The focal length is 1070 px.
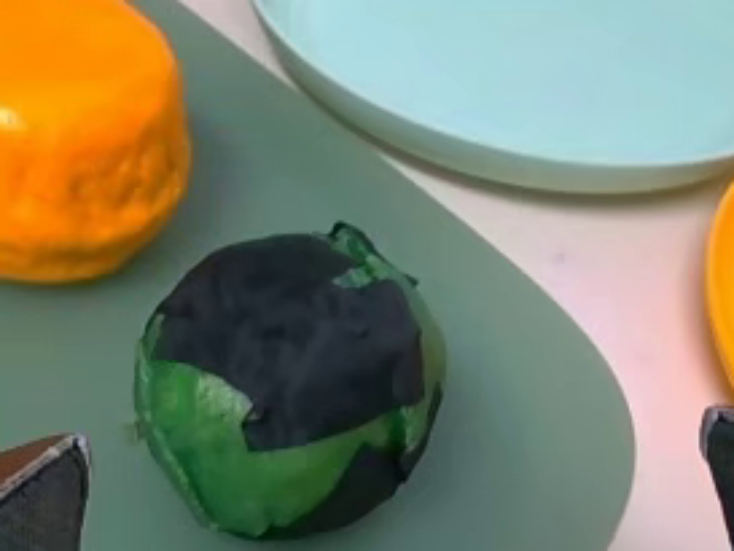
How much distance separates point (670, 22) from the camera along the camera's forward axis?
0.393 metres

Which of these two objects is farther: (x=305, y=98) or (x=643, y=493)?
(x=305, y=98)

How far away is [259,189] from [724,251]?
12.8 cm

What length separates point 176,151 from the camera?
0.831 feet

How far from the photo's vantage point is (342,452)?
190 mm

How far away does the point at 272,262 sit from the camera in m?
0.203

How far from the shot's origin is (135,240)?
250 mm

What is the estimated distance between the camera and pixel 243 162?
1.017 feet

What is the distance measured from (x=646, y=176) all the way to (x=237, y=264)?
5.95 inches

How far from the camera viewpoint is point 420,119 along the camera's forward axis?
0.309m

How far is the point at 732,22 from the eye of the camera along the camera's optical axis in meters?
0.386

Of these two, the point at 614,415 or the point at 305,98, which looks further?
the point at 305,98

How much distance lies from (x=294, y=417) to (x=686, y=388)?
13.0cm

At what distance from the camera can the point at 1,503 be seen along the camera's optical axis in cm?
7.7

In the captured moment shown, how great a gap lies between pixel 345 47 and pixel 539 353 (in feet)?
0.453

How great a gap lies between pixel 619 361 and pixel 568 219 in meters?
0.054

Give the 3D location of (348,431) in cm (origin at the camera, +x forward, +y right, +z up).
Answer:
(18.9, -0.3, -2.8)

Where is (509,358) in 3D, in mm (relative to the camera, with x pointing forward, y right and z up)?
(271, 36, -21)

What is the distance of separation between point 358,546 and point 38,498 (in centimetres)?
14.7

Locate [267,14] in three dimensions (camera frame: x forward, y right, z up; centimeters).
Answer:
(34.1, -3.1, 8.1)
